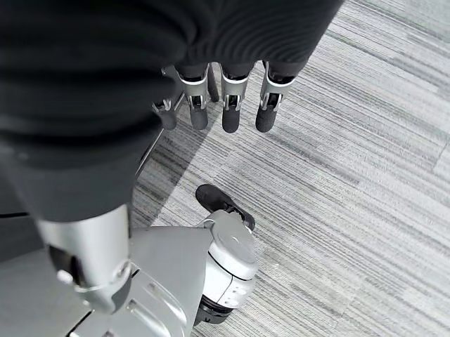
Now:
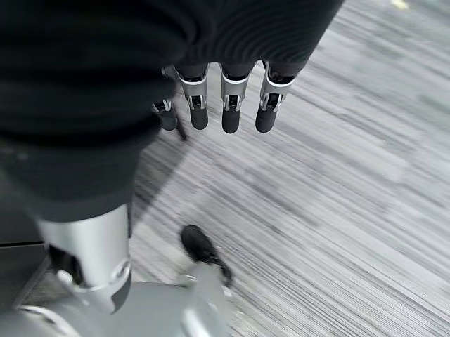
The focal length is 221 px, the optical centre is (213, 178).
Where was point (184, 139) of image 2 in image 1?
[216, 100]
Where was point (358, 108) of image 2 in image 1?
[410, 49]
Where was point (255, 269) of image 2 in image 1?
[292, 225]
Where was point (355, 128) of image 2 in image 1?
[405, 73]
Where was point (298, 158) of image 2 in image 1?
[339, 112]
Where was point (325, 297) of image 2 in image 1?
[363, 250]
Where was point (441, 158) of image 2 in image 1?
out of view
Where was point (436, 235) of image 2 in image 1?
out of view
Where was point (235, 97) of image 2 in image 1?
on the gripper
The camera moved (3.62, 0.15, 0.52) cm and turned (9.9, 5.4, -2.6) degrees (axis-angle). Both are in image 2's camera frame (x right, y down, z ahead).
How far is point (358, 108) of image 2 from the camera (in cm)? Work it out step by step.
In image 1: (410, 49)
Lens distortion: small
Corrected for the turn = (410, 49) rotated by (-9.9, -5.4, 2.6) degrees = (367, 110)
Parallax in x = 367 - 358 = 9 px, too small to triangulate
Depth by eye ~ 64.5 cm
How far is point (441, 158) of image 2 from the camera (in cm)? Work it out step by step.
In image 1: out of view, so can't triangulate
Depth by eye ~ 59.4 cm
